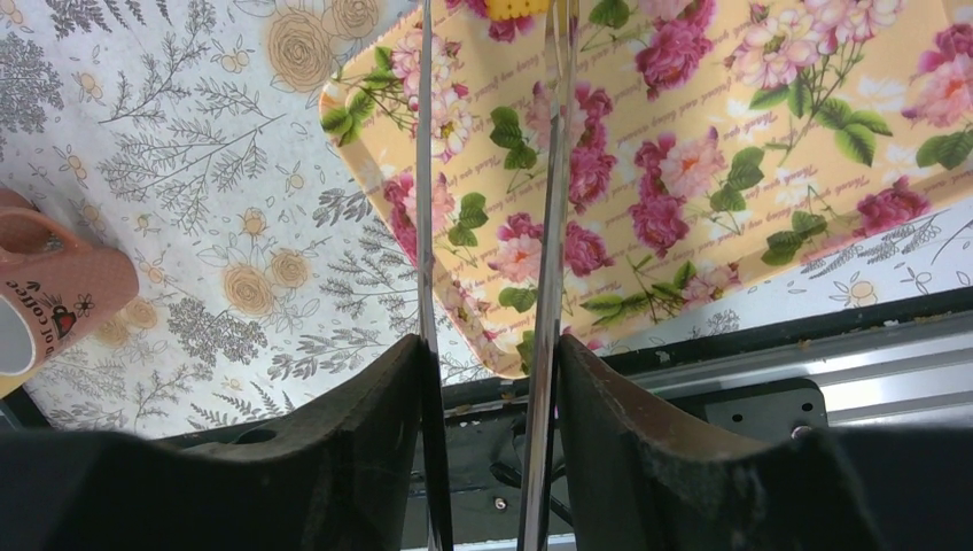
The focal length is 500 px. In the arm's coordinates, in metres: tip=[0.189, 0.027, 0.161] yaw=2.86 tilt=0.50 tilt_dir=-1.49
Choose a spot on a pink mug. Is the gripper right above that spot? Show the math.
Pink mug: at (46, 304)
Going straight down, the gripper lands at: (544, 208)
Gap right in the image: about -0.297 m
Gap up in the image: about -0.054 m
Image right, in the arm's axes = (cos(yaw), sin(yaw)) = (cos(2.86), sin(2.86)) = (-0.961, 0.278)
Image up, in the arm's axes = (-sin(yaw), cos(yaw)) = (-0.278, -0.961)
Move = gap right * image right + gap up * image up = -0.297 * (-0.961, 0.278) + (-0.054) * (-0.278, -0.961) = (0.300, -0.031) m
Goal = tip + move = (0.189, 0.027) + (0.300, -0.031) = (0.489, -0.004) m
Distance to move = sqrt(0.300^2 + (-0.031)^2) = 0.302 m
Lined up (within 0.02 m)? 0.302 >= 0.02, so no
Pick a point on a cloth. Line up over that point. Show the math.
Cloth: at (734, 172)
Going straight down, the gripper lands at: (544, 208)
Gap right in the image: about 0.101 m
Gap up in the image: about 0.023 m
Image right, in the arm's axes = (cos(yaw), sin(yaw)) = (cos(2.86), sin(2.86)) = (-0.961, 0.278)
Image up, in the arm's axes = (-sin(yaw), cos(yaw)) = (-0.278, -0.961)
Move = gap right * image right + gap up * image up = 0.101 * (-0.961, 0.278) + 0.023 * (-0.278, -0.961) = (-0.103, 0.006) m
Goal = tip + move = (0.189, 0.027) + (-0.103, 0.006) = (0.086, 0.033) m
Distance to move = sqrt((-0.103)^2 + 0.006^2) = 0.103 m
Already lined up (within 0.02 m)? 0.103 >= 0.02, so no
